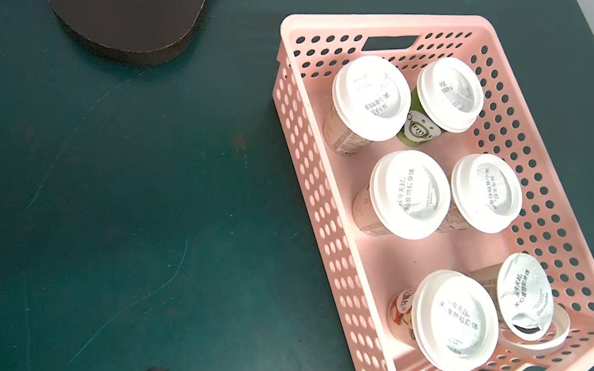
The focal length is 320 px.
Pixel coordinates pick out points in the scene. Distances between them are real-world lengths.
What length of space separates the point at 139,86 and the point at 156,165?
0.233 feet

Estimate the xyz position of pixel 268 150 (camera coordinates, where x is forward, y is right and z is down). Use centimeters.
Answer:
(31.5, -2.7, -3.1)

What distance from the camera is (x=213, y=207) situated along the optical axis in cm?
28.4

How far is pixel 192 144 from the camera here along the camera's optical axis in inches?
11.69

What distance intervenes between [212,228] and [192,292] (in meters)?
0.05

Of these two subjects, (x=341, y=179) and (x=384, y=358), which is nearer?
(x=384, y=358)

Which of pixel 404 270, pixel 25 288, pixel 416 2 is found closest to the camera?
pixel 25 288

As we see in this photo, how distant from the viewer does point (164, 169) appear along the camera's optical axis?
28.3 centimetres

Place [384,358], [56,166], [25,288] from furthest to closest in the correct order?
1. [56,166]
2. [25,288]
3. [384,358]

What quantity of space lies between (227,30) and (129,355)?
0.953 ft

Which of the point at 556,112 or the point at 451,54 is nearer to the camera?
the point at 451,54

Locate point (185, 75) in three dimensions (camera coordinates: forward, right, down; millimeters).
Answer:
(316, -103, -96)

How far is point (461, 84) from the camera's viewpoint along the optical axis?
0.31 meters

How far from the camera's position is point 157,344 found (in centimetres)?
24.1

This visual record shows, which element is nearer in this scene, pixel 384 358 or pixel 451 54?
pixel 384 358

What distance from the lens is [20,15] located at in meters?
0.29

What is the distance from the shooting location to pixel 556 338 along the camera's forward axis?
27.7 cm

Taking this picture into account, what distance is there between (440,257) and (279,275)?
178 millimetres

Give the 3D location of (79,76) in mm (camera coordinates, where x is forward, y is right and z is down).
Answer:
(289, -181, -84)

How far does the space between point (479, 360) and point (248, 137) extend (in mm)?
264

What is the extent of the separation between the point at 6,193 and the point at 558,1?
824 millimetres

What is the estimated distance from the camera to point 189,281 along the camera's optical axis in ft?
0.85

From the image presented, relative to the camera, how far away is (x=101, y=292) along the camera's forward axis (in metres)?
0.24
